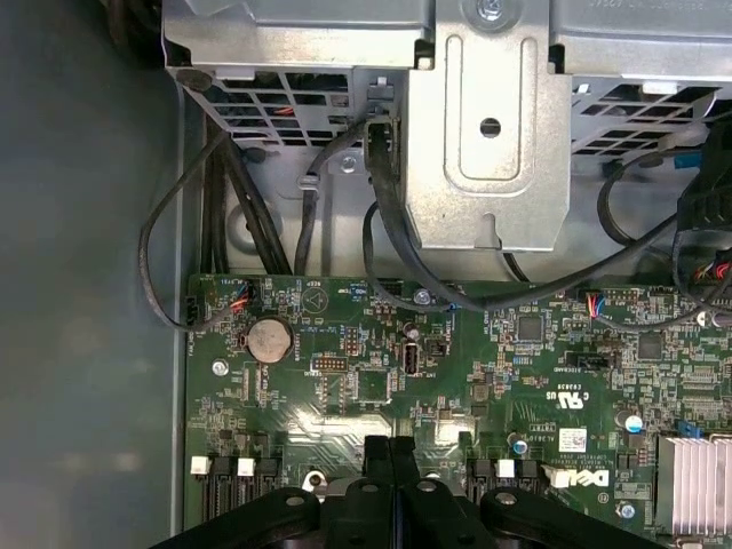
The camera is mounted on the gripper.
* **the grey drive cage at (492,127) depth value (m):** 0.134
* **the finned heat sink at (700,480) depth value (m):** 0.206
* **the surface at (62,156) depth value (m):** 0.120
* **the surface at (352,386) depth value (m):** 0.214
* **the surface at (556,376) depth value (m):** 0.214
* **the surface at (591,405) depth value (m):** 0.214
